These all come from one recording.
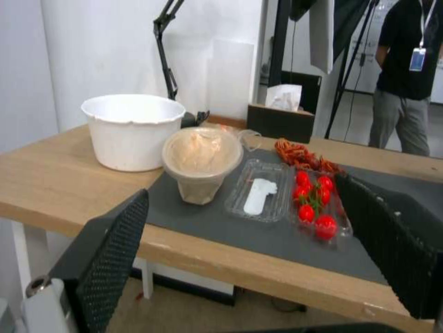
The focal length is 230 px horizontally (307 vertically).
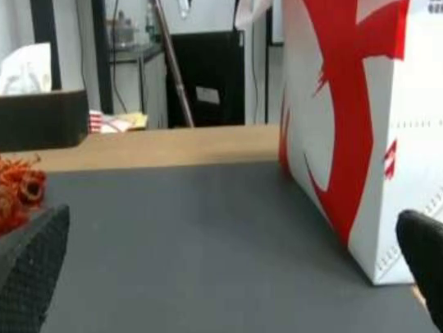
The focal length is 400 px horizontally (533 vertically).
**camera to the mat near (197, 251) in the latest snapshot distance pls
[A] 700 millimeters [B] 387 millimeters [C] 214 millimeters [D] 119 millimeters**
B

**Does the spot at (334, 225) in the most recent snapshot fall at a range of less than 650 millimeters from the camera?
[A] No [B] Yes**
B

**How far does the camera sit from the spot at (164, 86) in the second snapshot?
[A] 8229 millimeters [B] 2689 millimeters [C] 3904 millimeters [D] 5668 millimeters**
B

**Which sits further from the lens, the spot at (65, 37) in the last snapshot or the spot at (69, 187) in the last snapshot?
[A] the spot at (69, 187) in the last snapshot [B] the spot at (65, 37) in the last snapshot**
B

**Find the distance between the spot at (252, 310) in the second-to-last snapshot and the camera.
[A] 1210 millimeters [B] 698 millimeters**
A

